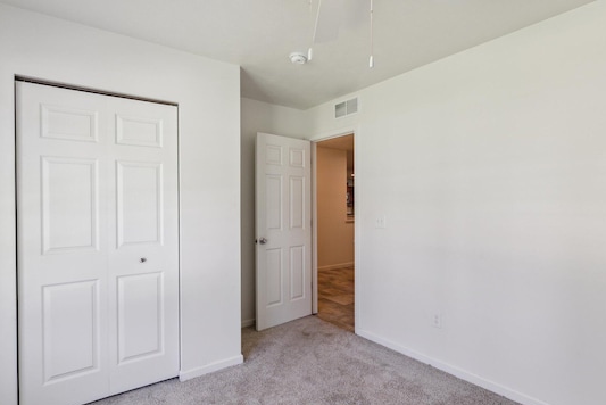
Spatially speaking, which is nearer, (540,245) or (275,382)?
(540,245)

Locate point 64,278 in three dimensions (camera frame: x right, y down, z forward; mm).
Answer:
(-1513, 483, 2165)

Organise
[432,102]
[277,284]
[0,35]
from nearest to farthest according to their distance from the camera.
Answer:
[0,35], [432,102], [277,284]

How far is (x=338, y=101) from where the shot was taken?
3544 mm

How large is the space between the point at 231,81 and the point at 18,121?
1.40 m

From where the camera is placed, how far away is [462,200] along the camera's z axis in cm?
243

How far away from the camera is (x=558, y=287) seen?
6.30ft

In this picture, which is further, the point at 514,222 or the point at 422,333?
the point at 422,333

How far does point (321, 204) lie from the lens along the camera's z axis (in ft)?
20.6

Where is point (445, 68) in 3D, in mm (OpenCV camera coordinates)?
(1135, -1062, 2553)

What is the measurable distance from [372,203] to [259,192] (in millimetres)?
1181

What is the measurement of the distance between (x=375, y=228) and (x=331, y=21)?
2.03 meters

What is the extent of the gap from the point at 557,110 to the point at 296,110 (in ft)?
8.78

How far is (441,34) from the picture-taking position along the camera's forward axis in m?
2.20

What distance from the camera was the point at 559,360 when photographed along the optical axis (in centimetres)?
190

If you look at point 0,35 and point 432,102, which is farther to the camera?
point 432,102

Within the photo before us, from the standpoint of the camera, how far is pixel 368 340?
10.3ft

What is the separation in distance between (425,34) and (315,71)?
3.13 ft

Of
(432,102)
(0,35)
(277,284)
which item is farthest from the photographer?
(277,284)

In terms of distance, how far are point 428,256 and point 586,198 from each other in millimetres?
1142

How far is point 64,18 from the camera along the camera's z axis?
6.99 feet

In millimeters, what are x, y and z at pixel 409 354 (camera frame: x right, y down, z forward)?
(932, 1318, 2774)

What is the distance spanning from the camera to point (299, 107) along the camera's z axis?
3925 millimetres
